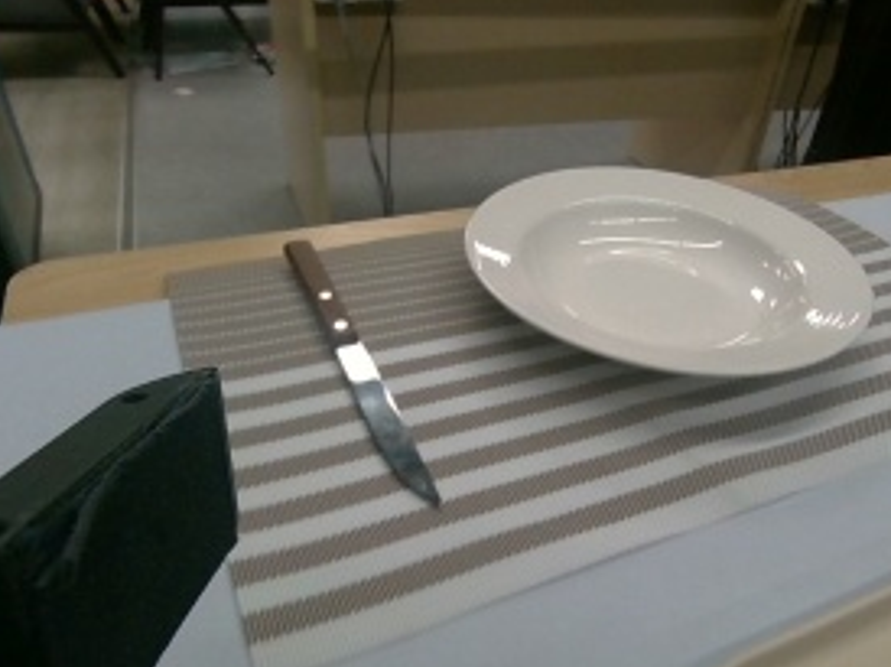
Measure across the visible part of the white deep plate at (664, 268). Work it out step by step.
True size ≈ 20.7 cm
Edge pixels: (466, 227), (869, 316)
Size in the image = √((869 - 466)² + (316 - 227)²) = 413 px
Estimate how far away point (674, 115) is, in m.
1.830
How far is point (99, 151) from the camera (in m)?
2.240
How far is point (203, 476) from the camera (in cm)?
8.1
